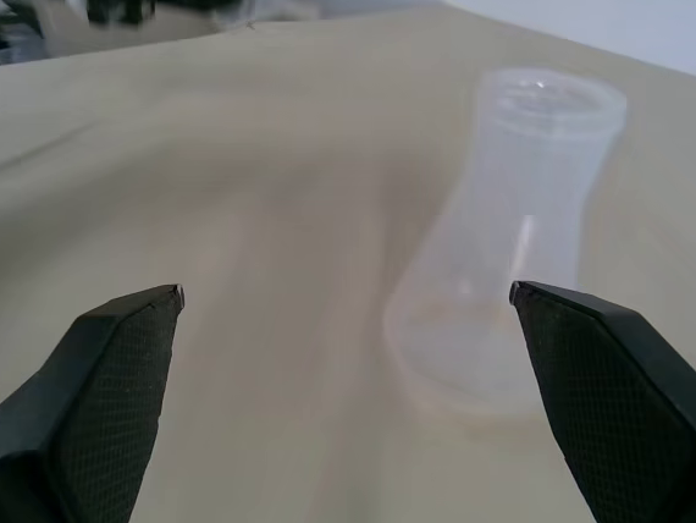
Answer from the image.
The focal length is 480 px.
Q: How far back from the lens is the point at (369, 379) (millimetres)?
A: 214
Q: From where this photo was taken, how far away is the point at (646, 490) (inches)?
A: 2.5
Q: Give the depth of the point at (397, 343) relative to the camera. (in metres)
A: 0.228
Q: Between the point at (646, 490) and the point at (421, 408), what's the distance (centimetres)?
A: 14.3
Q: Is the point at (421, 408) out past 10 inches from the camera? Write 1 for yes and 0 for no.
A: 0
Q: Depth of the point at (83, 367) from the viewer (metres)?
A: 0.061
